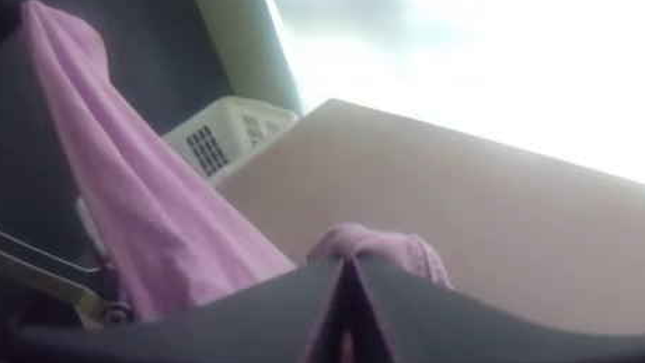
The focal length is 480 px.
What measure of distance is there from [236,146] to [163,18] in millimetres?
710

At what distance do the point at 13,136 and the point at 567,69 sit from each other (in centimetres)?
174.2

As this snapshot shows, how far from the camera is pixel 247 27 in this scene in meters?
1.614

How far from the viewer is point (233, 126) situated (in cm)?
144.1

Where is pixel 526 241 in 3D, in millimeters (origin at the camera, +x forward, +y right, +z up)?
(639, 288, -90)

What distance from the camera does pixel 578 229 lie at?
2.027ft

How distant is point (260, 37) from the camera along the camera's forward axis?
1.589 metres

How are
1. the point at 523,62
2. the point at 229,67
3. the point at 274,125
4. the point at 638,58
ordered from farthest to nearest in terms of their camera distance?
the point at 229,67 → the point at 274,125 → the point at 523,62 → the point at 638,58

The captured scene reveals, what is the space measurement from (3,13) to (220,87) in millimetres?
1696

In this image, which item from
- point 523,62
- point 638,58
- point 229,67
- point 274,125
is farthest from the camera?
point 229,67

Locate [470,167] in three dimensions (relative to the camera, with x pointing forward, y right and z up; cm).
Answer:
(80.4, 25.4, 2.2)

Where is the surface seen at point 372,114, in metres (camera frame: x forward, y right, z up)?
(1.045, 0.109, 0.147)

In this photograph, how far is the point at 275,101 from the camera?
71.17 inches

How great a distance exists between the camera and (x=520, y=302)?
56.9cm

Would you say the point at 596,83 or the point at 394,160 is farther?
the point at 394,160

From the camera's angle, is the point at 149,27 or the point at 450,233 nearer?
the point at 450,233

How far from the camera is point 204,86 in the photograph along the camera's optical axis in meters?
1.994

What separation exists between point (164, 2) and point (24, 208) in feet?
3.211

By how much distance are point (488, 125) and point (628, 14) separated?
449mm

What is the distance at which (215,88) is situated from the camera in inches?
79.93

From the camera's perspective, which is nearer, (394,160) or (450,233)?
(450,233)

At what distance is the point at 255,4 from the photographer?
58.23 inches

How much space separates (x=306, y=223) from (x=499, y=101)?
478 millimetres
